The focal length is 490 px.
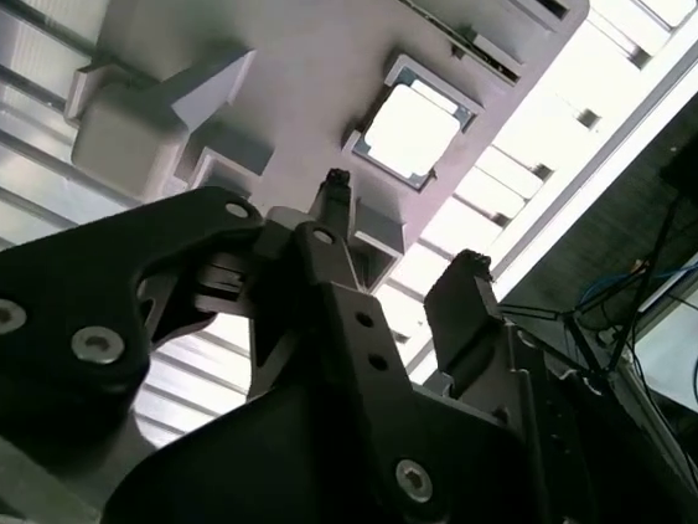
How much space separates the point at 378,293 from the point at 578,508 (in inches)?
11.44

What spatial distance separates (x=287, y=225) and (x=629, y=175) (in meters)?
1.283

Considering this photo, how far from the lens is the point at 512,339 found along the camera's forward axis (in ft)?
0.385

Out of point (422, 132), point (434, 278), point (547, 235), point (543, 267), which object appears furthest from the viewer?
point (543, 267)

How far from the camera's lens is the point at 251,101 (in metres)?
0.286

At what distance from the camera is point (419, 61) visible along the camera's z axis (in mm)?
270

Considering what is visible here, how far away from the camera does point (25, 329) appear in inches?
2.47

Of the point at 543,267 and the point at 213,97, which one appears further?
the point at 543,267

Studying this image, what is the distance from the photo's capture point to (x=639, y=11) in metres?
0.258

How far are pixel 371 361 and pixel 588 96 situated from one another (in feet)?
0.876

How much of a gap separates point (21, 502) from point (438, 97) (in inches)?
10.10

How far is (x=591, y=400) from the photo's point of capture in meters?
0.105

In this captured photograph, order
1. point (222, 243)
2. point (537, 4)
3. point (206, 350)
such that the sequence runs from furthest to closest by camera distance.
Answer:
point (206, 350) > point (537, 4) > point (222, 243)

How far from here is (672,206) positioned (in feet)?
3.921

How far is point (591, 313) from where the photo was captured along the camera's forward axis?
1.317 m

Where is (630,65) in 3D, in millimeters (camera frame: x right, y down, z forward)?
(158, -111, 272)

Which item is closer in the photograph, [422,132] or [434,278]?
[422,132]

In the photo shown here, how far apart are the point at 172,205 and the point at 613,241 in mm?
1383

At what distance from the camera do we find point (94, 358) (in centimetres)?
6.4

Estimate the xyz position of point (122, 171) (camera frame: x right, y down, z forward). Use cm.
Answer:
(-7.3, -2.9, 16.1)

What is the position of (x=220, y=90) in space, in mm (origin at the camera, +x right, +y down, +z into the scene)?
(-63, -84, 242)

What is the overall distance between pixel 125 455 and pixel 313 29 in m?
0.250

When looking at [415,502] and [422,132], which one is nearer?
[415,502]
